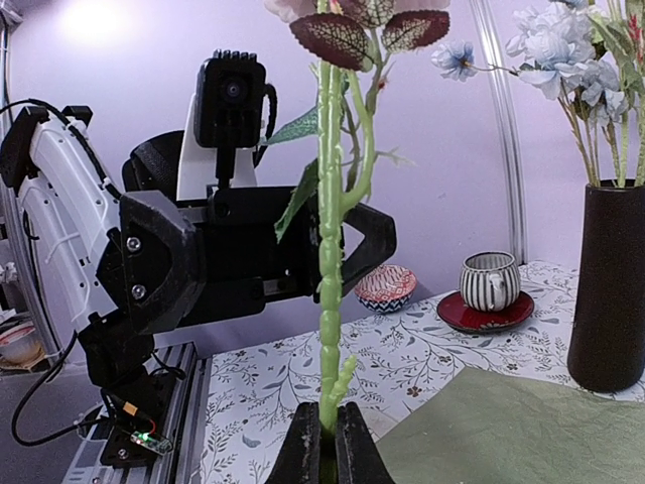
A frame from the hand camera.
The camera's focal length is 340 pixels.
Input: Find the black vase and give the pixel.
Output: (608, 292)
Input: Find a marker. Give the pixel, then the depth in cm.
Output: can't see any marker
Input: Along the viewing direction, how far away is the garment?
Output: garment not found
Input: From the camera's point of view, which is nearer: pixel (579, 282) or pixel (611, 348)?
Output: pixel (611, 348)
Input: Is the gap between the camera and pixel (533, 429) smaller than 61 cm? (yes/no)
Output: yes
